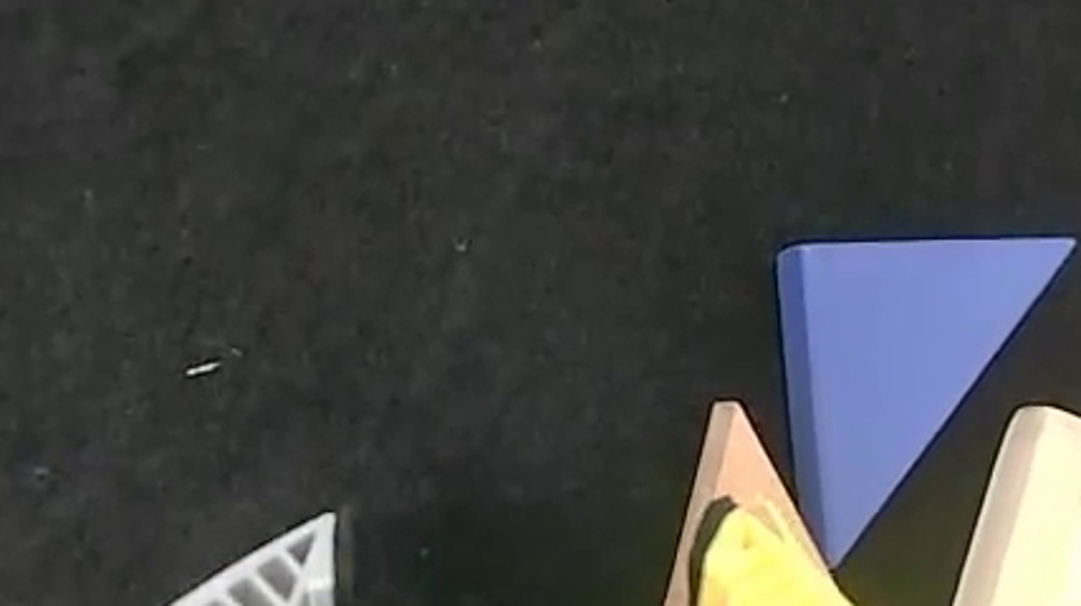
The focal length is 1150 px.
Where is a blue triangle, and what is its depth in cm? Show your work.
Pixel: (897, 326)
Edges: (779, 273), (957, 406)
Span in pixels = sqrt((957 - 779)^2 + (406 - 273)^2) = 222 px
Physical span: about 3.3 cm
Distance from the camera = focal length * physical span / span in pixels = 1150 * 3.3 / 222 = 17.1 cm
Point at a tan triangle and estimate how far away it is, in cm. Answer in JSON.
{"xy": [733, 465], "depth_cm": 16.4}
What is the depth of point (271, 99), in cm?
16.1
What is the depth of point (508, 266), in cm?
16.6
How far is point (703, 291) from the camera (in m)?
0.17
